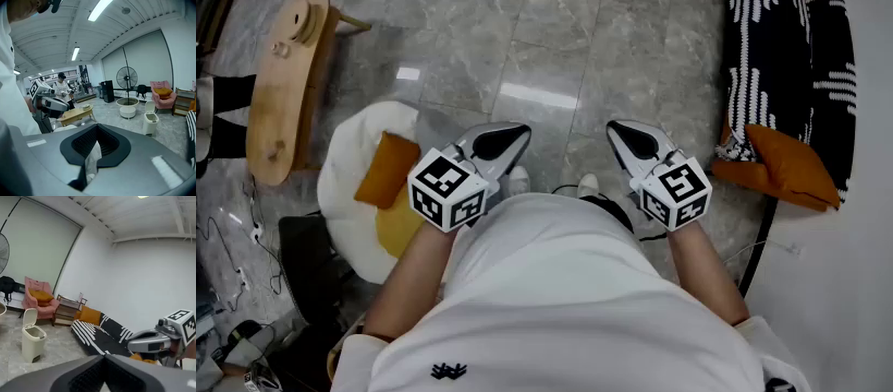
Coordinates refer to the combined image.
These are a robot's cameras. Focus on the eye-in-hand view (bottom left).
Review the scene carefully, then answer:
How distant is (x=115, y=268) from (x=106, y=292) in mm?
664

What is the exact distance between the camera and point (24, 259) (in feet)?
6.098

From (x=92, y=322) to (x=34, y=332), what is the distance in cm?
125.6

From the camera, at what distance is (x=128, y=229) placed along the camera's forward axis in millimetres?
2233

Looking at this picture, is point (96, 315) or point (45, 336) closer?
point (45, 336)

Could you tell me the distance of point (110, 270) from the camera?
2.617 m

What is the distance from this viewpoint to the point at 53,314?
205.2cm

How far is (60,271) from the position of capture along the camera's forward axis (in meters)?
2.418

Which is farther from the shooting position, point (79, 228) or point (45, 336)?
point (79, 228)

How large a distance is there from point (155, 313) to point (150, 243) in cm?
156.9

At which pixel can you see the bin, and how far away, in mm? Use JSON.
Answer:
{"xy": [33, 334], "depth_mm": 1028}

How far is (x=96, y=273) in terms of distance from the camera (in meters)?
2.730

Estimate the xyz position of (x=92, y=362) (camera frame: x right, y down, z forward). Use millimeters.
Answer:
(-6, 66, 78)

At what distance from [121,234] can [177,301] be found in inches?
92.87

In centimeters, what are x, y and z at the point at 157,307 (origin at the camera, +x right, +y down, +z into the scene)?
(101.4, 21.0, 142.2)

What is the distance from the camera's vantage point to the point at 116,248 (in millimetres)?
2738

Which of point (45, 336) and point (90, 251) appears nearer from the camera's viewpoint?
point (45, 336)

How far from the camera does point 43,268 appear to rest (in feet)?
7.068
